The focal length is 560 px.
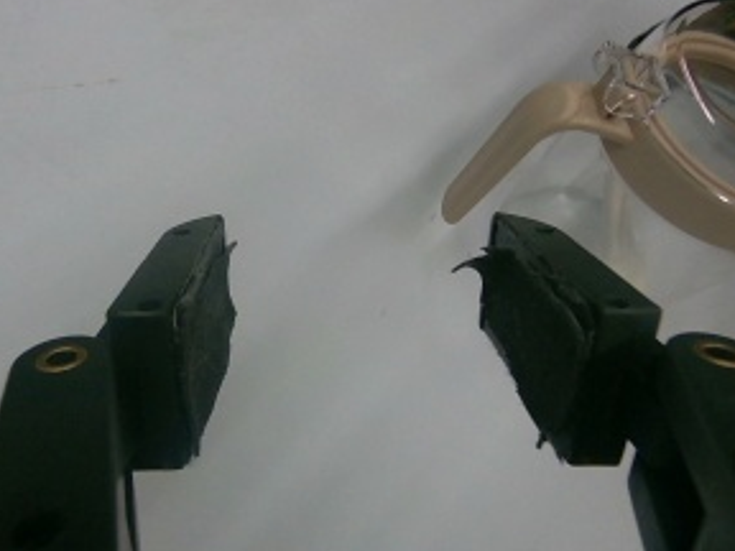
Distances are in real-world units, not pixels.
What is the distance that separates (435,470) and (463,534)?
0.073 ft

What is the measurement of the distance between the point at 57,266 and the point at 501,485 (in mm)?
180

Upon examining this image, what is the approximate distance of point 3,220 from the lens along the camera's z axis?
0.193 metres

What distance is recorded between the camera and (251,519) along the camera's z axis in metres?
0.175

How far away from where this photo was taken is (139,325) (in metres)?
0.072

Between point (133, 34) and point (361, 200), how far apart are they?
0.134 meters

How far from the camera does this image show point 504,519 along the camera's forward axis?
201mm

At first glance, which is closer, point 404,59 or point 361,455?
point 361,455

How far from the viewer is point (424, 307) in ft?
0.756

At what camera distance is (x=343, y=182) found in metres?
0.247

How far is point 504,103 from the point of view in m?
0.303

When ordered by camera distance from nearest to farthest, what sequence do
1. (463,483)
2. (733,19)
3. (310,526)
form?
1. (310,526)
2. (463,483)
3. (733,19)

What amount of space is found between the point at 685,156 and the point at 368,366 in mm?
122

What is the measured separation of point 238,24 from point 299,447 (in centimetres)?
20.8

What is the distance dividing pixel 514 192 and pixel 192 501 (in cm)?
19.3

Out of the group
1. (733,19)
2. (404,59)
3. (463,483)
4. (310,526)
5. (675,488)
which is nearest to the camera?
(675,488)

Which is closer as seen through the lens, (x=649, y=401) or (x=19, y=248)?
(x=649, y=401)

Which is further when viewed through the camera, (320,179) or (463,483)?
(320,179)

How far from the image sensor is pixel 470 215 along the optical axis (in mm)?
260

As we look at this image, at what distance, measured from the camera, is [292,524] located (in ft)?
0.586

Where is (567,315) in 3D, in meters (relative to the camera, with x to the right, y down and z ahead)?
(0.029, 0.006, 0.082)

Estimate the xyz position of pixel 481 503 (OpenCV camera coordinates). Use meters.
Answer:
(0.039, 0.081, 0.201)

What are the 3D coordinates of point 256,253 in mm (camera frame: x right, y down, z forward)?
(-45, -9, 218)
